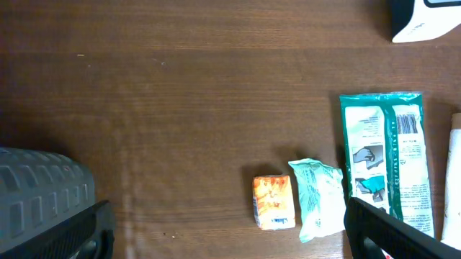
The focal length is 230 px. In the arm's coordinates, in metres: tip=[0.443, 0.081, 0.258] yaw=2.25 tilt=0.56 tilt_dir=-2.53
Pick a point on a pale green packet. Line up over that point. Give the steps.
Pale green packet: at (319, 177)
Where the gripper would land: (222, 169)
Error right in the picture ≈ 0.132 m
Error up in the picture ≈ -0.008 m
Picture right, in the arm's axes = (cos(yaw), sin(yaw)) = (cos(2.25), sin(2.25)) = (-0.628, 0.778)
Picture up, in the arm's axes = (-sin(yaw), cos(yaw)) = (-0.778, -0.628)
Move = error right * picture right + error up * picture up = 0.132 * (-0.628, 0.778) + (-0.008) * (-0.778, -0.628) = (-0.077, 0.108) m
New position = tip + move = (0.443, 0.081) + (-0.077, 0.108) = (0.366, 0.189) m
Distance to move = sqrt((-0.077)^2 + 0.108^2) = 0.133 m
Already lined up (within 0.02 m)? 0.133 >= 0.02, so no
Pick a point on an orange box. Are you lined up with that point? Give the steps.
Orange box: at (272, 194)
Where the gripper would land: (222, 169)
Error right in the picture ≈ 0.071 m
Error up in the picture ≈ -0.034 m
Picture right, in the arm's axes = (cos(yaw), sin(yaw)) = (cos(2.25), sin(2.25)) = (-0.628, 0.778)
Picture up, in the arm's axes = (-sin(yaw), cos(yaw)) = (-0.778, -0.628)
Move = error right * picture right + error up * picture up = 0.071 * (-0.628, 0.778) + (-0.034) * (-0.778, -0.628) = (-0.018, 0.077) m
New position = tip + move = (0.443, 0.081) + (-0.018, 0.077) = (0.425, 0.158) m
Distance to move = sqrt((-0.018)^2 + 0.077^2) = 0.079 m
Lined up (within 0.02 m)? 0.079 >= 0.02, so no
